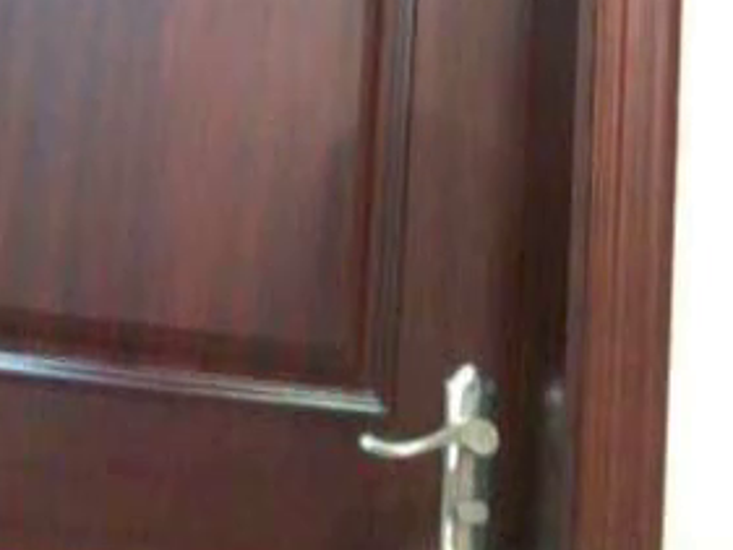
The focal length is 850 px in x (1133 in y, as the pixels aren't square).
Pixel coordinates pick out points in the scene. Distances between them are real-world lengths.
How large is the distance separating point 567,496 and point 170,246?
36.6 centimetres

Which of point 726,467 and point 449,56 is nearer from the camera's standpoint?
point 726,467

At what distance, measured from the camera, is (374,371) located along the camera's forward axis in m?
0.766

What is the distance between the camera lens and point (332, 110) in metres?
0.783

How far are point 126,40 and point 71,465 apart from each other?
0.946ft

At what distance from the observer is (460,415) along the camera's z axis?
764 mm

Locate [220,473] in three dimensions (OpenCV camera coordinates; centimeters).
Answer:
(-13.0, 13.0, 72.8)

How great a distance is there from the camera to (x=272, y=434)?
0.741m

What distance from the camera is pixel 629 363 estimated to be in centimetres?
69.1

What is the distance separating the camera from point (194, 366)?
734mm

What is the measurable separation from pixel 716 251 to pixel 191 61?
0.454 meters

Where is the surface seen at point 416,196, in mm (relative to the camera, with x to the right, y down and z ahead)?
(40, -52, 790)

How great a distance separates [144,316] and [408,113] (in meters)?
0.276

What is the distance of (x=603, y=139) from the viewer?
0.718 meters

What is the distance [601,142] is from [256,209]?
0.288 m

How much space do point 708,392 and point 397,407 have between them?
0.810ft

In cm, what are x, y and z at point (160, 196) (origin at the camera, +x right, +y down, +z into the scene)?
(-18.5, -5.2, 74.4)

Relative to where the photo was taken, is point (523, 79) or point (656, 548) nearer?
point (656, 548)

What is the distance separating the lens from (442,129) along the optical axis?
80.1 cm

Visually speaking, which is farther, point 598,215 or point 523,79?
point 523,79

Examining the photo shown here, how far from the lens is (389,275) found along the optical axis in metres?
0.777
